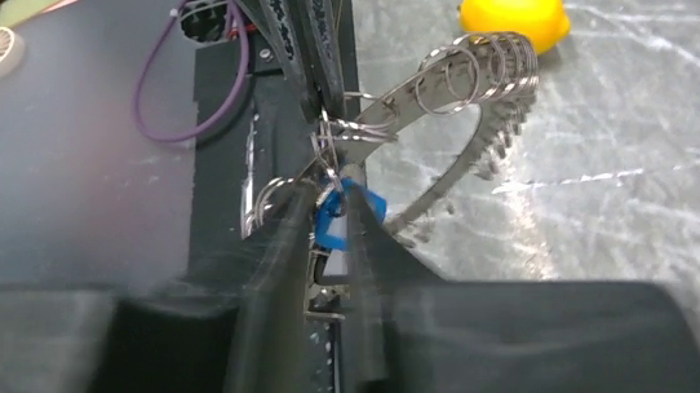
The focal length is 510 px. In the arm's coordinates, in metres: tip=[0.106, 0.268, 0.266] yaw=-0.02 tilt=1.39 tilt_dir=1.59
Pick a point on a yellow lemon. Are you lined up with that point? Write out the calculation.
Yellow lemon: pixel (519, 4)
Where the gripper would land if it went straight down: (411, 327)
Error right in the picture ≈ 0.107 m
Error up in the picture ≈ 0.233 m
Picture right, in the arm's axes = (cos(yaw), sin(yaw)) = (cos(-0.02), sin(-0.02)) = (1.000, -0.020)
Picture up, in the arm's axes = (-sin(yaw), cos(yaw)) = (0.020, 1.000)
Move = error right × picture right + error up × picture up = 0.107 × (1.000, -0.020) + 0.233 × (0.020, 1.000) = (0.112, 0.231) m
Goal = tip + move = (0.106, 0.268) + (0.112, 0.231) = (0.218, 0.499) m
Distance to move = √(0.112² + 0.231²) = 0.257 m
Lined up (within 0.02 m)? 0.257 ≥ 0.02, so no
